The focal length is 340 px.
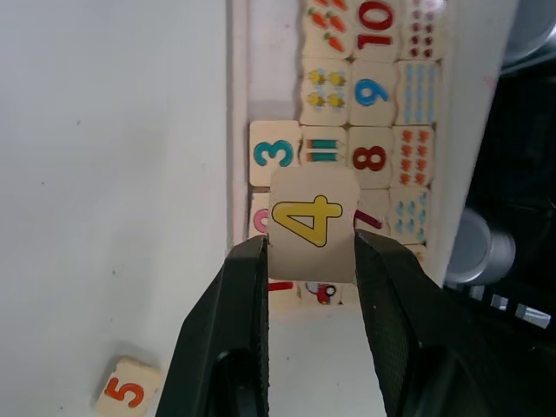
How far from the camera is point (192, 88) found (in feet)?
0.58

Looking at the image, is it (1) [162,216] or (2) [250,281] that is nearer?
(2) [250,281]

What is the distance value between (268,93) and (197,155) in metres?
0.05

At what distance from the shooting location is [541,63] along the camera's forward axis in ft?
1.05

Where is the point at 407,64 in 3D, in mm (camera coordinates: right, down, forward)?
(73, -80, 192)

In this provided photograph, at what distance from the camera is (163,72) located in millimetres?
174

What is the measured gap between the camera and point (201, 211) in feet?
0.62

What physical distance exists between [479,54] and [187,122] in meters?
0.18

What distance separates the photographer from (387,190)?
0.20 metres

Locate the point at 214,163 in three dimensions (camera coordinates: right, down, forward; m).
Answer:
(-0.034, -0.023, 0.186)

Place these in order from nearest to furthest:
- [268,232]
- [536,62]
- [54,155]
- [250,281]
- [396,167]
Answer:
[250,281]
[268,232]
[54,155]
[396,167]
[536,62]

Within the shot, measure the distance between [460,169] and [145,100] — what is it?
0.19m

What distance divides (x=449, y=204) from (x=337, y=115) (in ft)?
0.31

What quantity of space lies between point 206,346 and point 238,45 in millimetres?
158

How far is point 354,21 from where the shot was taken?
18.3 cm

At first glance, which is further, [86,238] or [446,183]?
[446,183]

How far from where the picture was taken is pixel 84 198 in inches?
6.97

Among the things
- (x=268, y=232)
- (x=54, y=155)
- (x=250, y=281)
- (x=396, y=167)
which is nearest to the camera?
(x=250, y=281)

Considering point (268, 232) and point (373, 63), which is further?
point (373, 63)

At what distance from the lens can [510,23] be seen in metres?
0.20

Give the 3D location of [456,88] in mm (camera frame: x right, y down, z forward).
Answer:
(108, -71, 204)

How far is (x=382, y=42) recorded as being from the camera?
0.612 feet

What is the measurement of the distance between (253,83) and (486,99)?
0.477 ft
